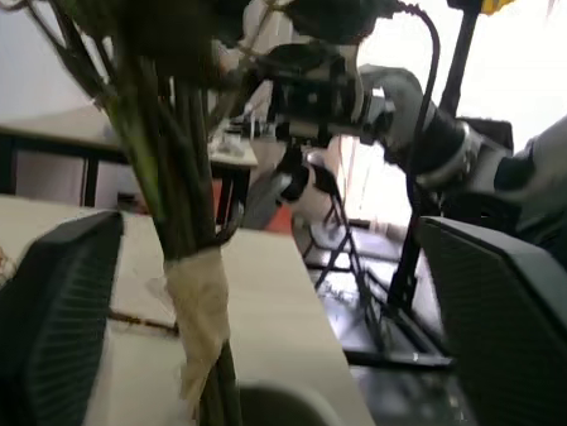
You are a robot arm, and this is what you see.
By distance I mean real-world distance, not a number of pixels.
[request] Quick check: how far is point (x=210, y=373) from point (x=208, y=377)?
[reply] approximately 1 mm
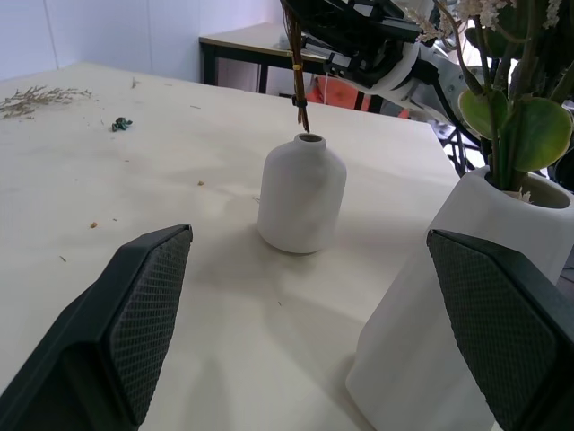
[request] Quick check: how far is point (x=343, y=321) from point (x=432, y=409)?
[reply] approximately 98 mm
